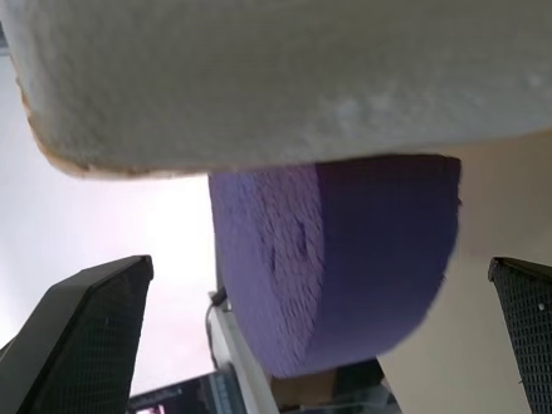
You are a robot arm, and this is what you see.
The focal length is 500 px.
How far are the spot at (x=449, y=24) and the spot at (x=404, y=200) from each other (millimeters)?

30 millimetres.

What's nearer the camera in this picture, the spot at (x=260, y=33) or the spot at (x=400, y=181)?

The spot at (x=260, y=33).

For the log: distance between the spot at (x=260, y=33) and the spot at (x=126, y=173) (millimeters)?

26 millimetres.

